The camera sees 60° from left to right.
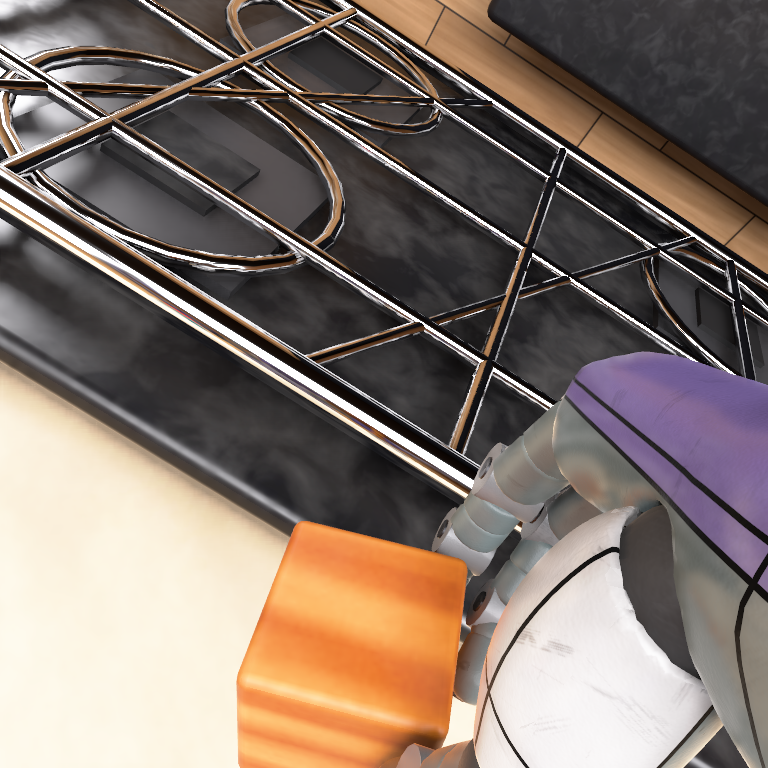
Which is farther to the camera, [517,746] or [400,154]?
[400,154]

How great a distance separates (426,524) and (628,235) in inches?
23.60

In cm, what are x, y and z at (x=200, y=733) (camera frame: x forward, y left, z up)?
(34.1, 9.3, -17.8)

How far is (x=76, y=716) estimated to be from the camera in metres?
0.322

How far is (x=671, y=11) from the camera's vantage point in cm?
110.4

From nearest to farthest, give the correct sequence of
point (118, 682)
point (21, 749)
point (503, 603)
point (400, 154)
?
1. point (503, 603)
2. point (21, 749)
3. point (118, 682)
4. point (400, 154)

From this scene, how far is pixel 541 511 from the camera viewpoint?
0.586 feet

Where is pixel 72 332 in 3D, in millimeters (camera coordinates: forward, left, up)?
(431, 200, 33)

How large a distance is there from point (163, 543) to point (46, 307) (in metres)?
0.173

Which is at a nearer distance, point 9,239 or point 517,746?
point 517,746

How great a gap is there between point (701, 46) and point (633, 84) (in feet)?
0.379

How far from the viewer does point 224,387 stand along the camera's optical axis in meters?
0.458

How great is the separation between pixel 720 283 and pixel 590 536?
1.058 meters

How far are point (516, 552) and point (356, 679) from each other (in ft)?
0.183

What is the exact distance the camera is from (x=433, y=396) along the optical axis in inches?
21.66

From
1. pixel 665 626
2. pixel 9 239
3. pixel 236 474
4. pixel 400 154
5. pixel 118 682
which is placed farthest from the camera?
pixel 400 154

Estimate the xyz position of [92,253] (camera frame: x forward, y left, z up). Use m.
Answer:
(0.430, 0.187, 0.084)

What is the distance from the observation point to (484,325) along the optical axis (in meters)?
0.651

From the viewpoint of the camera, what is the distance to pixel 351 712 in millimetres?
144

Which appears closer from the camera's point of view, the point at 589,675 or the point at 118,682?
the point at 589,675

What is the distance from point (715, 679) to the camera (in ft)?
0.225

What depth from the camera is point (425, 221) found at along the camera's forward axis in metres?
0.730

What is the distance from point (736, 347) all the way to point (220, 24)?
743 mm
